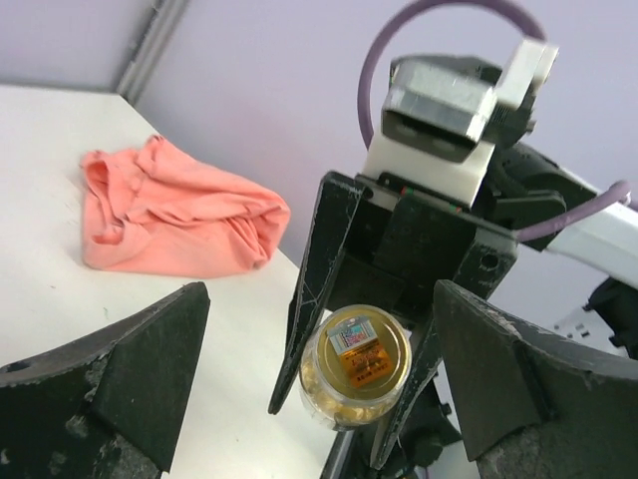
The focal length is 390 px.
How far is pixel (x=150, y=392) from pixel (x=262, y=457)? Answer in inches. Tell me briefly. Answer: From pixel (x=150, y=392) to pixel (x=262, y=457) it is 15.2 inches.
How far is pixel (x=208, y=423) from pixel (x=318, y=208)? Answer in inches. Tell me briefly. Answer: From pixel (x=208, y=423) to pixel (x=318, y=208) it is 13.0 inches.
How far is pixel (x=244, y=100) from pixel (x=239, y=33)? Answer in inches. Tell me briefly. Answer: From pixel (x=244, y=100) to pixel (x=239, y=33) it is 4.7 inches.
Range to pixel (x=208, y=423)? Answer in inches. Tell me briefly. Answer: The camera is separated from pixel (x=208, y=423) by 16.3 inches.
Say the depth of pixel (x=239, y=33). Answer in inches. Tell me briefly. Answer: Pixel (x=239, y=33) is at a depth of 28.4 inches.
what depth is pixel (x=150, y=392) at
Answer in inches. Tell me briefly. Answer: From the lens, pixel (x=150, y=392) is about 3.8 inches away.
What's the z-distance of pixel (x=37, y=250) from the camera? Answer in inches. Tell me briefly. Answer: The camera is separated from pixel (x=37, y=250) by 16.6 inches.
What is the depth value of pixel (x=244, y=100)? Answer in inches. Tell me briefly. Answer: The camera sees pixel (x=244, y=100) at a depth of 29.7 inches.
